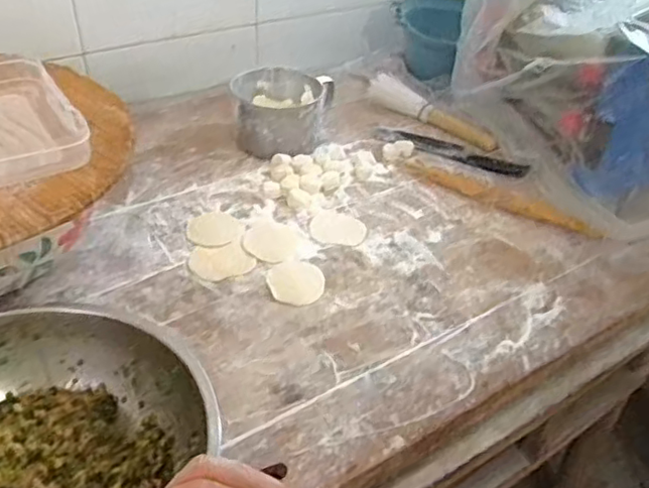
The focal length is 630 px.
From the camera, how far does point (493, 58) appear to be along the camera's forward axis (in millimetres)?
945

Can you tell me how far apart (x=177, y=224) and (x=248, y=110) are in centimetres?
21.1

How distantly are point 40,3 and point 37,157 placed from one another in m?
0.486

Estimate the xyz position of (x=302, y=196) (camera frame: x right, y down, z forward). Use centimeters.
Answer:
(-2.9, -6.7, 87.0)

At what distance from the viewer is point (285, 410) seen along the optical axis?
62.2 centimetres

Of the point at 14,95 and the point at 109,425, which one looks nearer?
the point at 109,425

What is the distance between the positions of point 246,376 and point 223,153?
415 millimetres

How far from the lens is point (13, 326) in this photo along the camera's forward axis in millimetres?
576

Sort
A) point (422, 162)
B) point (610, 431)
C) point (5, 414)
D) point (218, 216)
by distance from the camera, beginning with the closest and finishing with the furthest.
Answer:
point (5, 414) → point (218, 216) → point (422, 162) → point (610, 431)

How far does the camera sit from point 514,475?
84.4 centimetres

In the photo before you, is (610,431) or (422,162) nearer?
(422,162)

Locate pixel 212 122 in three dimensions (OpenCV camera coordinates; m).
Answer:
(-0.184, -0.201, 1.037)

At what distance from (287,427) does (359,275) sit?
0.224m

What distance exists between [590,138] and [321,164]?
0.381 m

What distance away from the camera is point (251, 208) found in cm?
85.5

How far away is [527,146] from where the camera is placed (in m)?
0.965

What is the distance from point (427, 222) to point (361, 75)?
0.404 meters

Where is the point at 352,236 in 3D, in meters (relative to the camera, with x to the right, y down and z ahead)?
(0.038, -0.011, 0.835)

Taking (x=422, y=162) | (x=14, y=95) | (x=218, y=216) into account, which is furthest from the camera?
(x=422, y=162)

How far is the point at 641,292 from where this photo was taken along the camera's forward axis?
0.789 metres

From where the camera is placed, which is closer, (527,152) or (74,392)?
(74,392)

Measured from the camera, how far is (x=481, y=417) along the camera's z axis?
2.169ft

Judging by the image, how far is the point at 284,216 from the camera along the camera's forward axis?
2.779 feet
